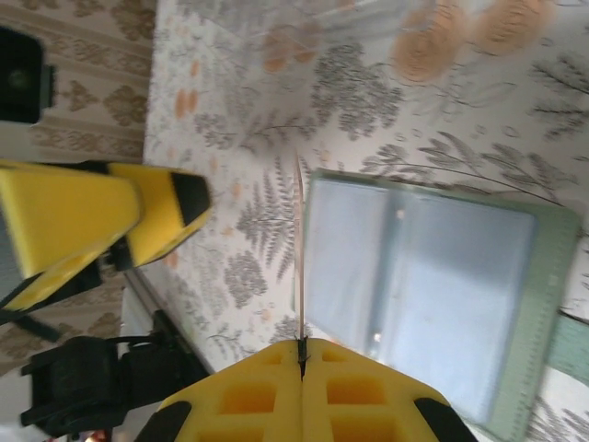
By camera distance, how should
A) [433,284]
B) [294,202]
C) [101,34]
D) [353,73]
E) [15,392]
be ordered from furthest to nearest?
[101,34], [15,392], [294,202], [353,73], [433,284]

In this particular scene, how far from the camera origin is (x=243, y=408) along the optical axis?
72 mm

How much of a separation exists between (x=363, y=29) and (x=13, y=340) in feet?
2.357

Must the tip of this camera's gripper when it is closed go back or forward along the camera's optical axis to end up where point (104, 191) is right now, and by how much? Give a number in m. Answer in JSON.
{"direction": "forward", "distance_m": 0.027}

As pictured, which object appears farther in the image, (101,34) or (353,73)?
(101,34)

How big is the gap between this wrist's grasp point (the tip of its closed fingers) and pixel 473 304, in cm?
10.5

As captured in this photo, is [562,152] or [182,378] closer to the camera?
[562,152]

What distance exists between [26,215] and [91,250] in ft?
0.072

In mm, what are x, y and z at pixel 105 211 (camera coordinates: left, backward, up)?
(64, -120, 3)

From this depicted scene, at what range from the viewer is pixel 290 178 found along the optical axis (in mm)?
280

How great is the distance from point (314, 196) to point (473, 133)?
4.20 inches

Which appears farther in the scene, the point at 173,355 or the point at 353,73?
the point at 173,355

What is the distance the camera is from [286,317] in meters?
0.281

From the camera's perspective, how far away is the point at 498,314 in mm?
154

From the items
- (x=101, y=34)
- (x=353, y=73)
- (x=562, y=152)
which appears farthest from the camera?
(x=101, y=34)

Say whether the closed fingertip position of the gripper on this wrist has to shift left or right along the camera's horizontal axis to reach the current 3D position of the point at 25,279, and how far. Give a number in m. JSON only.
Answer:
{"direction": "left", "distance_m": 0.085}

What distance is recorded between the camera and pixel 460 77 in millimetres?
174

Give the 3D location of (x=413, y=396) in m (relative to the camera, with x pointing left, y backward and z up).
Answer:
(-0.021, -0.063, -0.031)

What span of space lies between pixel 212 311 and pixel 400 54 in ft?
1.000

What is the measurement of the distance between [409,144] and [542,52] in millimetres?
69

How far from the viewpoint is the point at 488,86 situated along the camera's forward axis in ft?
0.537

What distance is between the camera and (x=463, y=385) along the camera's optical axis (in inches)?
6.53

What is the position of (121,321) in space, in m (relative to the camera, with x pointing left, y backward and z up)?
(0.349, -0.706, -0.200)

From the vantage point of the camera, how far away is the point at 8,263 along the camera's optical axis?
4.29 inches

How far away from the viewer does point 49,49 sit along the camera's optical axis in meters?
0.536

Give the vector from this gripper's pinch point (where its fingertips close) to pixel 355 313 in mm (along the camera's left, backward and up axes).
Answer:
(-34, -125, -21)

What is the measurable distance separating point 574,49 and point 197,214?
17.3 cm
